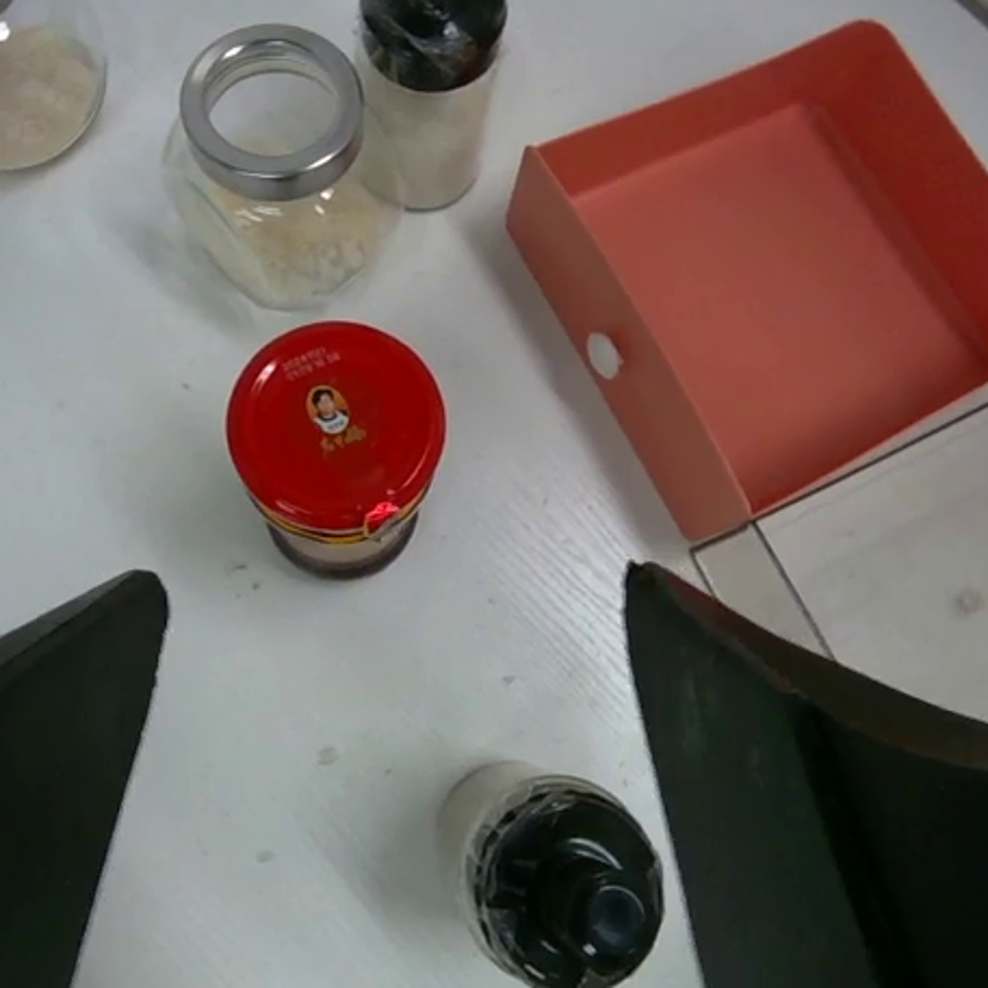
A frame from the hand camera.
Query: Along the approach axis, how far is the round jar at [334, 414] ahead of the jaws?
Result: approx. 9.5cm
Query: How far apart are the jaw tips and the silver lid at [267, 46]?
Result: approx. 25.5cm
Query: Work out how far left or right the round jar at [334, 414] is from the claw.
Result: left 2.0cm
